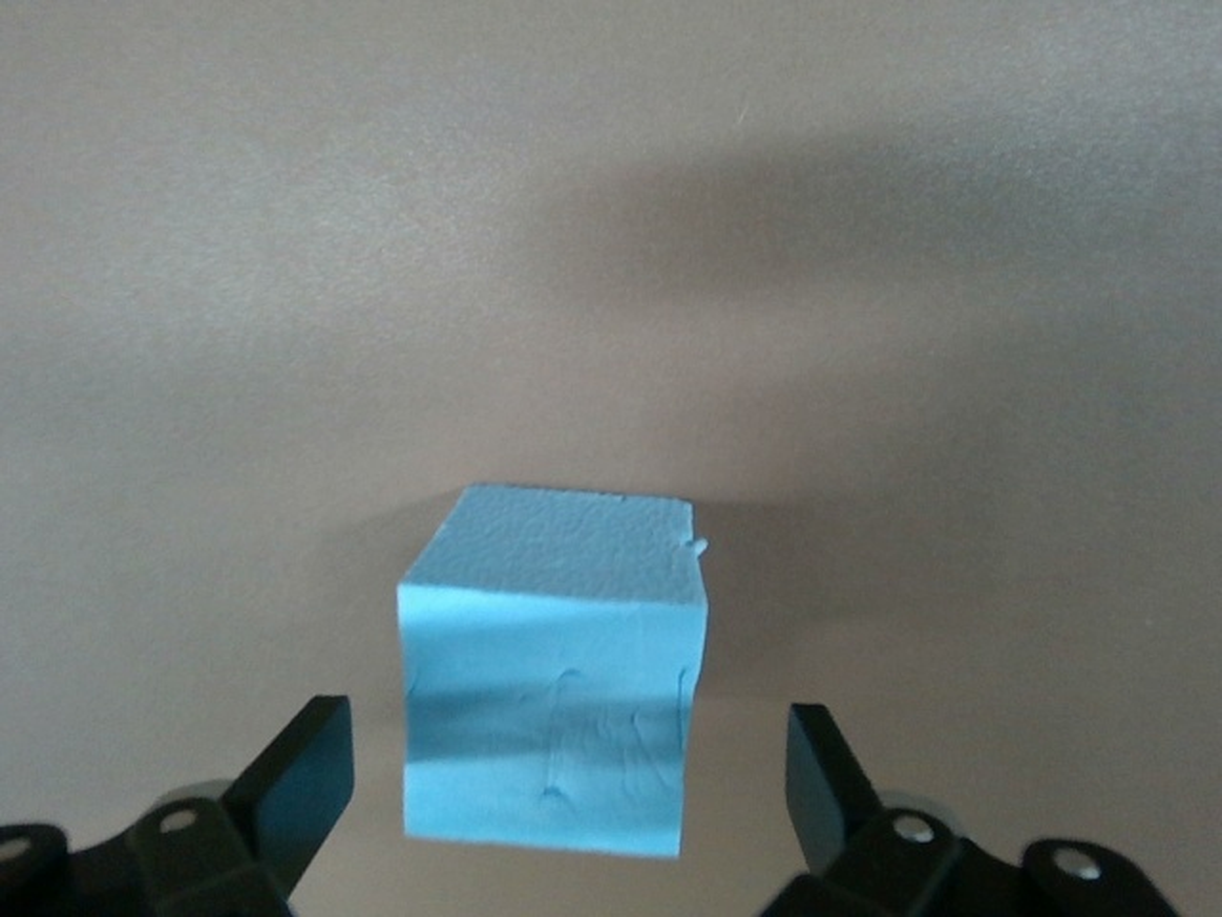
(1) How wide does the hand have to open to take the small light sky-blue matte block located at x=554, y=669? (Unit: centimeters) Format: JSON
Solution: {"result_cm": 5}
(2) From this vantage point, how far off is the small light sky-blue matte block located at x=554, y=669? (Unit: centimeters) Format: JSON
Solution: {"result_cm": 14}
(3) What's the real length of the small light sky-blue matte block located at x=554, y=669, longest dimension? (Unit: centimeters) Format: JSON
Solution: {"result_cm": 8}
